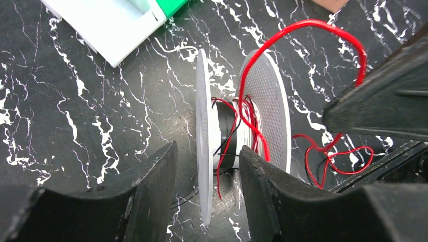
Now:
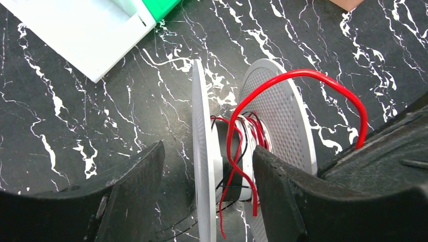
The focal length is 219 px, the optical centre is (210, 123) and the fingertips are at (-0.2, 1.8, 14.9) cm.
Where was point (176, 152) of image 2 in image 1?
[181, 129]
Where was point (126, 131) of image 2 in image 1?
[138, 110]
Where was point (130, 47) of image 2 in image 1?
[143, 39]
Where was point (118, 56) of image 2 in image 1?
[132, 47]
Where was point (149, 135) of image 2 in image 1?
[157, 114]
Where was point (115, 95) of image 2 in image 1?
[129, 79]
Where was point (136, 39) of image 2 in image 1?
[148, 32]
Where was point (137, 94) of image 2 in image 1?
[148, 79]
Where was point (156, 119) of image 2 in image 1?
[164, 100]
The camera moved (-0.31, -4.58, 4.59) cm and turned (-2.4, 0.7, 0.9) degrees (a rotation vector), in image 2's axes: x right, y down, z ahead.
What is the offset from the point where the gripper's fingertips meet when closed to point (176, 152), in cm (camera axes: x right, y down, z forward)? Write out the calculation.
Same point in image 1: (181, 129)
Lens distortion: small
Without the rotation = (181, 129) rotated by (2.4, -0.7, -0.9) degrees = (178, 120)
Parallax in y = 120 - 152 = -32 px
Pixels from centre = 120 - 123 = -3 px
Depth = (focal length · move down - pixels from centre · move ahead) / parallax = (219 · (-4.58) - (-3) · 4.59) / (-32) = (-1003.02 - (-13.77)) / (-32) = -989.25 / (-32) = 30.9 cm
Right of the camera = (x - centre x) · depth / focal length = (176 - 210) · 30.9 / 219 = -4.8 cm
Down from the camera = (y - centre y) · depth / focal length = (152 - 123) · 30.9 / 219 = 4.1 cm
Offset = (right, down, depth) - fingertips = (-4.8, 4.1, 30.9) - (-0.2, 1.8, 14.9) = (-4.6, 2.3, 16.0) cm
Between the fingers? no
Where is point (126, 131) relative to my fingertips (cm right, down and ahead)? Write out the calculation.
Same point in image 1: (138, 110)
Lens distortion: small
Without the rotation = (138, 110) rotated by (2.4, -0.7, -0.9) degrees = (135, 102)
Parallax in y = 102 - 131 = -29 px
Pixels from centre = 102 - 123 = -21 px
Depth = (focal length · move down - pixels from centre · move ahead) / parallax = (219 · (-4.58) - (-21) · 4.59) / (-29) = (-1003.02 - (-96.39)) / (-29) = -906.63 / (-29) = 31.3 cm
Right of the camera ≈ -12.0 cm
Down from the camera ≈ 1.3 cm
Offset = (right, down, depth) - fingertips = (-12.0, 1.3, 31.3) - (-0.2, 1.8, 14.9) = (-11.8, -0.5, 16.4) cm
Between the fingers? no
